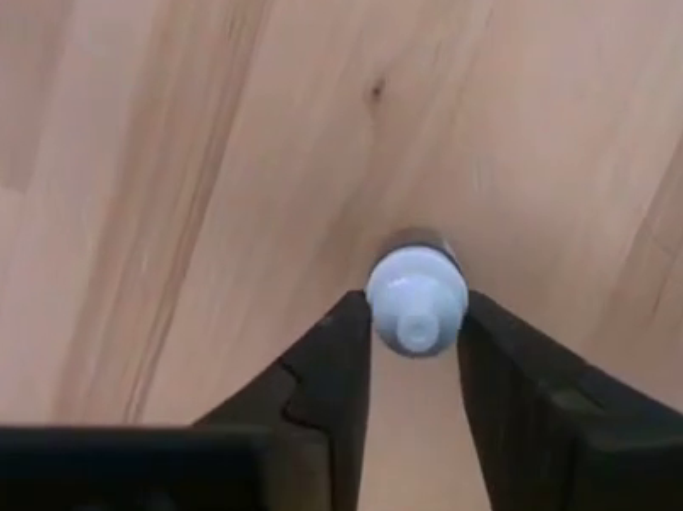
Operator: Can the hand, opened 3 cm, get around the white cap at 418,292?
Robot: Yes
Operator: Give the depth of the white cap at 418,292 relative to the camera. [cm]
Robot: The white cap at 418,292 sits about 9.2 cm away.
